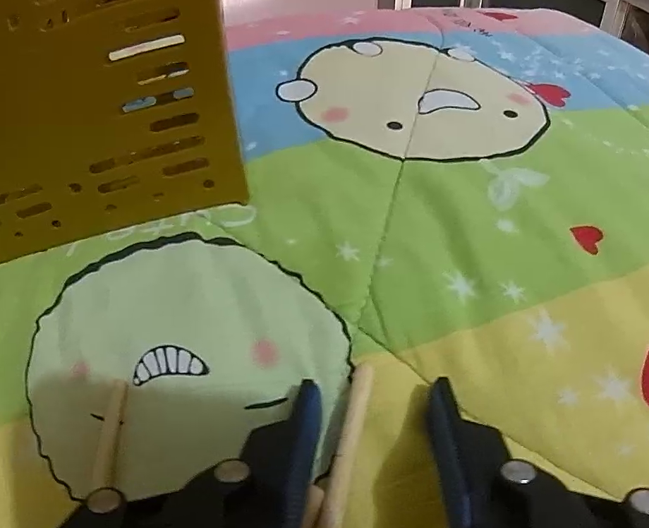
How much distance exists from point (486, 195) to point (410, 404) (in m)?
0.096

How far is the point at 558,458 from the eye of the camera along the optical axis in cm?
10.2

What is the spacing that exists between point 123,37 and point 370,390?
0.468 feet

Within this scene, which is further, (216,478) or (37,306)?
(37,306)

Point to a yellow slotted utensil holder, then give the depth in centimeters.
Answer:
(67, 95), 13.2 centimeters

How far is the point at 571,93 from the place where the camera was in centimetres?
23.2

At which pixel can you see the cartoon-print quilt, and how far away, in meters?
[583,208], 0.160 meters

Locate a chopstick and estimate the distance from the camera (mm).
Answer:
(346,457), 110 mm

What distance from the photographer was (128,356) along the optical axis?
133 mm

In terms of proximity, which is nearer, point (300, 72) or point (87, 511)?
point (87, 511)

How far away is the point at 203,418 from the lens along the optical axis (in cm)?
12.0

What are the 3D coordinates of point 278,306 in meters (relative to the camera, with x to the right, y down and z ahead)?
(-0.015, 0.014, 0.145)

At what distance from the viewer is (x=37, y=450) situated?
11.1cm

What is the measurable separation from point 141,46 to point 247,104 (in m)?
0.110

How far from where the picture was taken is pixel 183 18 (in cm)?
12.6

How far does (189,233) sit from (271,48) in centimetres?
17.3

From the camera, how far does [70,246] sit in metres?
0.172

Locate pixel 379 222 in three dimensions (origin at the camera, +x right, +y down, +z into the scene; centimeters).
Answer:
(2.1, -1.6, 16.7)

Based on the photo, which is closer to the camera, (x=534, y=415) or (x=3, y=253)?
(x=534, y=415)

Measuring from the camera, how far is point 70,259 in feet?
0.541
